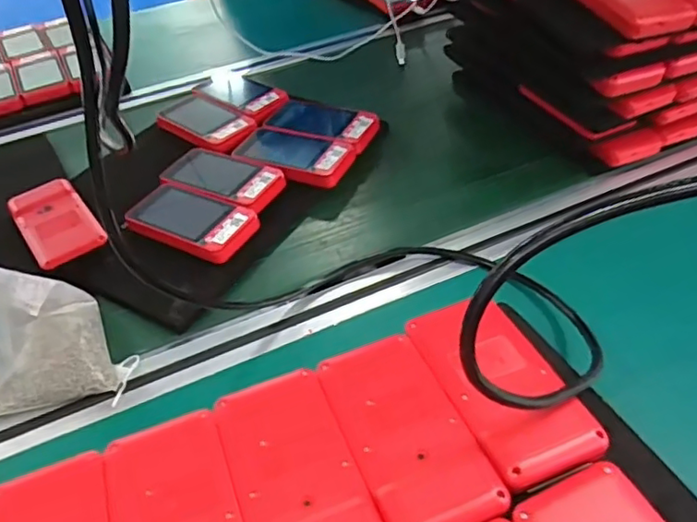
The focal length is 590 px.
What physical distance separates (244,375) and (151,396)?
0.070 meters

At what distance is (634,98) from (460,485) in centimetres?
43.7

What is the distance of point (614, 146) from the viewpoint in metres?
0.613

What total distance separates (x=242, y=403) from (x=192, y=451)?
37 mm

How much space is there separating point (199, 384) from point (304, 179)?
23.6 centimetres

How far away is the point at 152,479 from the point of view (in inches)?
12.12

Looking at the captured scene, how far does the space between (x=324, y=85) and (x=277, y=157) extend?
26.4cm

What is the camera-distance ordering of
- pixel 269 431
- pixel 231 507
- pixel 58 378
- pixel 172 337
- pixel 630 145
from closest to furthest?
pixel 231 507 < pixel 269 431 < pixel 58 378 < pixel 172 337 < pixel 630 145

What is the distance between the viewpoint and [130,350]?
47.2 centimetres

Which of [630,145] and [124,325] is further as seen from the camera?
[630,145]

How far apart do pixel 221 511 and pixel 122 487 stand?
0.056 m

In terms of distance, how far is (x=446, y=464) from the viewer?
0.303 metres

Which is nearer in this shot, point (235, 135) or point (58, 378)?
point (58, 378)

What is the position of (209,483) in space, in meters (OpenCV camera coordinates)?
(-0.072, 0.115, 0.305)

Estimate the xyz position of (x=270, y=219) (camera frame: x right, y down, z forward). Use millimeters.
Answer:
(-74, -39, 563)

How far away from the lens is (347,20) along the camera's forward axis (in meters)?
1.155

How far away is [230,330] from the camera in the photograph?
0.484 metres

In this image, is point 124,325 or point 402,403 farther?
point 124,325

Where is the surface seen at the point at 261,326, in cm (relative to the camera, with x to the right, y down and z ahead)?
(-7.1, 5.4, 48.4)

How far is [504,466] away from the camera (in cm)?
29.9

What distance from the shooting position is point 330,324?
0.481 meters

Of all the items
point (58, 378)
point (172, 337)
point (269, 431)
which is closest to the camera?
point (269, 431)

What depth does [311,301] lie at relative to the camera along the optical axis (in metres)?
0.506
